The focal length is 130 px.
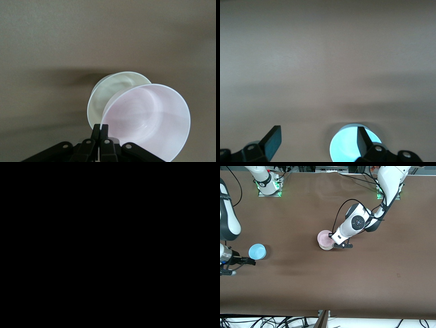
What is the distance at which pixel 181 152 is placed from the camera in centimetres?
34.8

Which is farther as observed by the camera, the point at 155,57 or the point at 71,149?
the point at 155,57

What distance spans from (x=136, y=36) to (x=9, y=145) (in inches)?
11.19

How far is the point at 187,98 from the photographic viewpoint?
30.3 cm

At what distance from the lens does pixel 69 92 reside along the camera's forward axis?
8.78 inches

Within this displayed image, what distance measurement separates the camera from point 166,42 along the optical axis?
0.251 meters

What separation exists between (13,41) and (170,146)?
260 millimetres

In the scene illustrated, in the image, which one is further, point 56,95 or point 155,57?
point 155,57

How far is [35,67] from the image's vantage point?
7.82 inches

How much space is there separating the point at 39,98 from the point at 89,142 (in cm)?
13.9

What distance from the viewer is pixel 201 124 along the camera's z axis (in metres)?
0.342

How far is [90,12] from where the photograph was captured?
0.199m

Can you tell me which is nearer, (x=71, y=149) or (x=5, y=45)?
(x=71, y=149)

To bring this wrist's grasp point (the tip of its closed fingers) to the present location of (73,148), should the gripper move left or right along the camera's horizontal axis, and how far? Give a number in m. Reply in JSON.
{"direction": "left", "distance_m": 0.021}

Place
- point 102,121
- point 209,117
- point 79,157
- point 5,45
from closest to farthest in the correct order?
point 79,157 < point 102,121 < point 5,45 < point 209,117

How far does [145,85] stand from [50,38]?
15.3cm

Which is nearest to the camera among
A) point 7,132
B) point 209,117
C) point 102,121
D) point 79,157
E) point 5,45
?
point 79,157

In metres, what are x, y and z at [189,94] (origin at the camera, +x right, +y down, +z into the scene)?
(0.189, 0.029, 0.303)

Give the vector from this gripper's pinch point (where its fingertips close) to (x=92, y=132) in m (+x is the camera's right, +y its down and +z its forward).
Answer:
(-0.007, -0.009, -0.026)

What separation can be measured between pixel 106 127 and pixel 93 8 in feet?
0.571

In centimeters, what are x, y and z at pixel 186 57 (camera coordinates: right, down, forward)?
(16.4, -5.2, 27.3)

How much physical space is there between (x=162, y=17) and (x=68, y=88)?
8.20 inches

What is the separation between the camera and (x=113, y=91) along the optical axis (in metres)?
0.241

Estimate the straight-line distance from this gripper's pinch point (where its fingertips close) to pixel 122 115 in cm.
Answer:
4.9

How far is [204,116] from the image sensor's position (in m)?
0.336

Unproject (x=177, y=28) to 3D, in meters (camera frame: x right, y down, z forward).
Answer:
(0.132, -0.104, 0.249)

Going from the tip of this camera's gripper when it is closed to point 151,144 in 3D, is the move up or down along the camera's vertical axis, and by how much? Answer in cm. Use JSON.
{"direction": "down", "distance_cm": 2.8}
